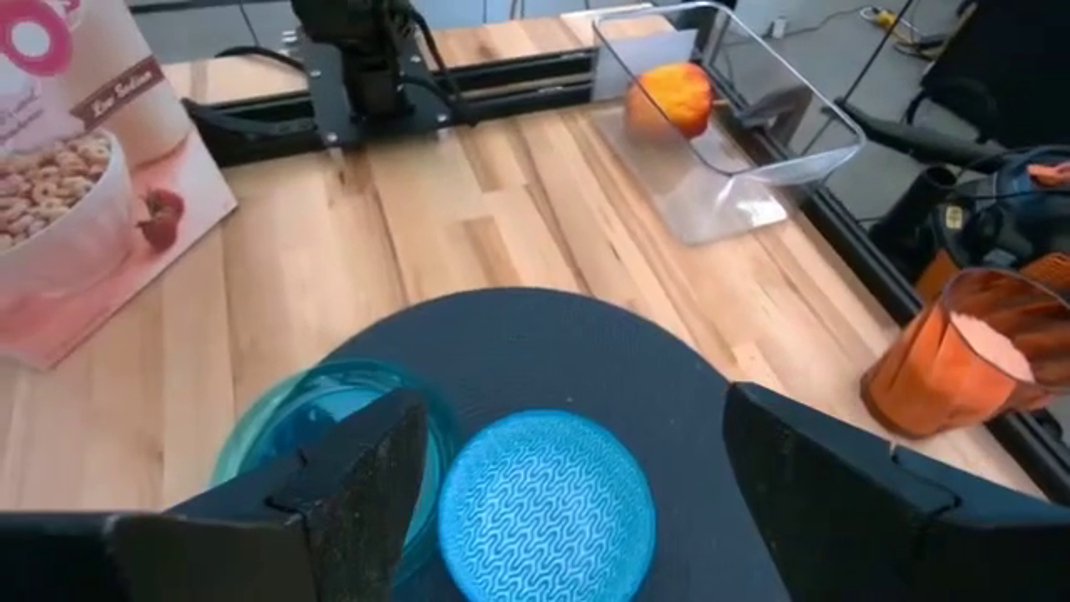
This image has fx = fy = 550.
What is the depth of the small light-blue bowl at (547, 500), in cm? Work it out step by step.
Actual span ≈ 11.9 cm
Edges: (438, 505), (652, 505)
Apparent span = 652 - 438 = 214 px
Depth = focal length · actual span / apparent span = 550 · 11.9 / 214 = 30.6 cm
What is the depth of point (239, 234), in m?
0.464
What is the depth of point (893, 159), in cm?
193.9
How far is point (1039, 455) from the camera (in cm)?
39.0
